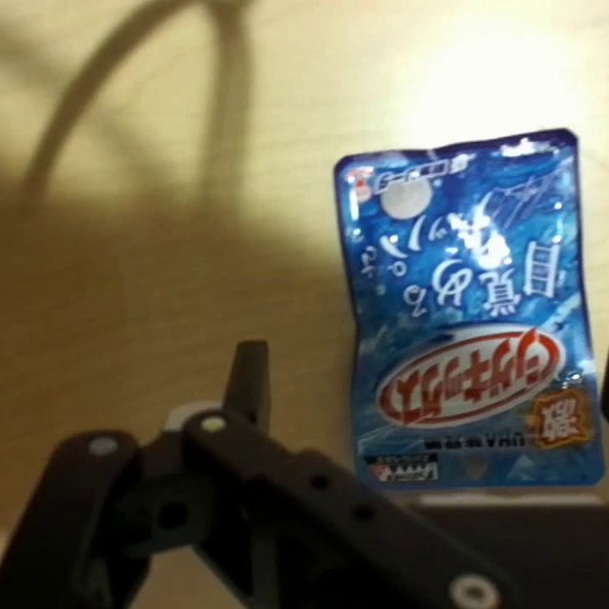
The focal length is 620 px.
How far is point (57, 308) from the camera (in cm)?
24.2
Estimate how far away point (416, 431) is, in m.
0.219
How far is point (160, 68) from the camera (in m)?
0.230
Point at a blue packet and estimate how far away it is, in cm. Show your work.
Position in the image: (474, 375)
Endpoints: (452, 145), (481, 487)
Apparent span = √((481 - 452)² + (487 - 145)²) = 343 px
Physical span ≈ 12.0 cm
Distance from the camera = focal length · physical span / apparent span = 620 · 12.0 / 343 = 21.7 cm
